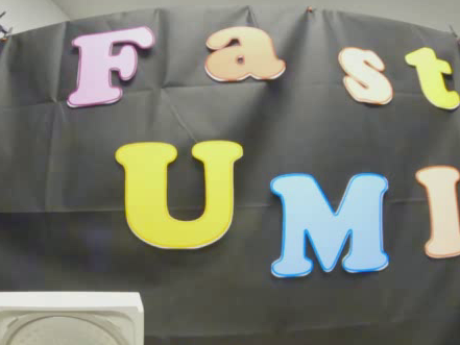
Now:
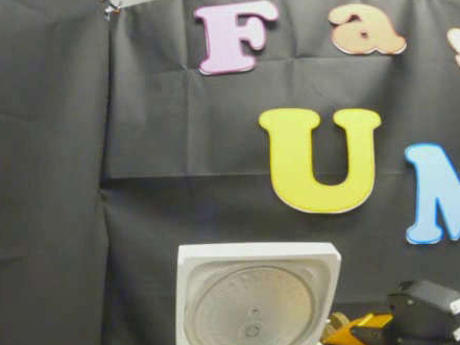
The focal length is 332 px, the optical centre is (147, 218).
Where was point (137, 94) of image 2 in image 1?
[6, 127]
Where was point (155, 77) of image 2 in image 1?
[26, 110]
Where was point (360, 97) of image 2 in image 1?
[225, 127]
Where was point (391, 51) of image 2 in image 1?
[267, 76]
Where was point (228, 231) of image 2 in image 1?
[84, 266]
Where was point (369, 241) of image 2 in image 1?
[230, 276]
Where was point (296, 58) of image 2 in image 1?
[163, 88]
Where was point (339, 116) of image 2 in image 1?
[198, 149]
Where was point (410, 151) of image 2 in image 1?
[276, 183]
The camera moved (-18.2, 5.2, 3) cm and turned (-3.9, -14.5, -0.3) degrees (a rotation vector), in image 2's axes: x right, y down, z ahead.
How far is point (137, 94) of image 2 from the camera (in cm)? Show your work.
In image 1: (6, 127)
Lens distortion: too large to triangulate
Depth ≈ 110.6 cm
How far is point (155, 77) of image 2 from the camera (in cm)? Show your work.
In image 1: (26, 110)
Lens distortion: too large to triangulate
Depth ≈ 108.3 cm
